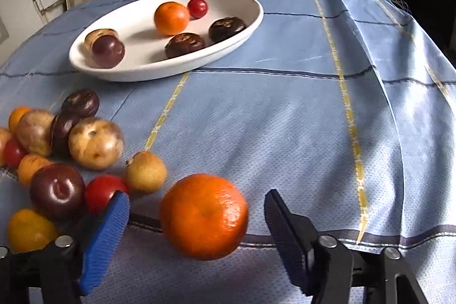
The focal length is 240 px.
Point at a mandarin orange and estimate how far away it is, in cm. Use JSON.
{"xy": [204, 216], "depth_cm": 10.4}
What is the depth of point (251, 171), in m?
0.155
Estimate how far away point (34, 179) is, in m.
0.124
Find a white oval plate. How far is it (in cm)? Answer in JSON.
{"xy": [118, 73], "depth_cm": 20.6}
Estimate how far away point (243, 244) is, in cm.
12.2
